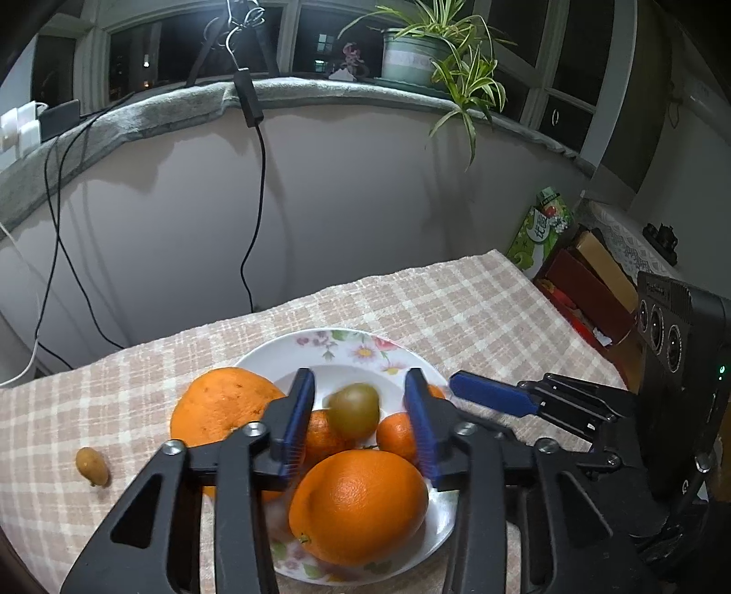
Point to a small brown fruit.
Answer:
(92, 467)

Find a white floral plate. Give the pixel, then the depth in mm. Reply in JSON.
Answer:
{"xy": [365, 347], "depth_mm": 212}

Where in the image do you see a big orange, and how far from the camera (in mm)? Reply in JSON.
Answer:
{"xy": [359, 506], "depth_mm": 98}

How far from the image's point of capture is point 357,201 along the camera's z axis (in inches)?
15.96

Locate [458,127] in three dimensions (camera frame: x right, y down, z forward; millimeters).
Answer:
(163, -290, 375)

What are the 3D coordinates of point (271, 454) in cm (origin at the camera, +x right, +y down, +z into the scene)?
(-2.6, 4.4, 7.0)

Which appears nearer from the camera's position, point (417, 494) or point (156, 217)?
point (417, 494)

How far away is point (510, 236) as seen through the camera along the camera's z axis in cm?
70.1

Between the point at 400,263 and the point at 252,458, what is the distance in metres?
0.52

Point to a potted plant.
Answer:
[425, 50]

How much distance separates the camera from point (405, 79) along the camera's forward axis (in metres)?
0.34

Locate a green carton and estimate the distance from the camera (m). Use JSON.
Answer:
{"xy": [543, 228], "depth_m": 0.622}

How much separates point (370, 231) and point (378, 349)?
29.7 cm

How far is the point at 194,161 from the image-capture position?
0.813ft

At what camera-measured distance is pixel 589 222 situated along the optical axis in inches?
31.32

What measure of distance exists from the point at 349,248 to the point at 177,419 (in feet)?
1.31

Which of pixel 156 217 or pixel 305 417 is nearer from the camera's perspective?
pixel 305 417

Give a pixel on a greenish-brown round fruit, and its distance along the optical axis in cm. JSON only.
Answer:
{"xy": [353, 411], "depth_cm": 14.1}

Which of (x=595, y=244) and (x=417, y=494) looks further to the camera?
(x=595, y=244)

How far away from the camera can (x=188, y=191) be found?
0.27m

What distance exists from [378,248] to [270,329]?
0.31 m

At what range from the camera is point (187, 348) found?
0.21 meters

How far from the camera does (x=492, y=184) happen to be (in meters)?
0.52
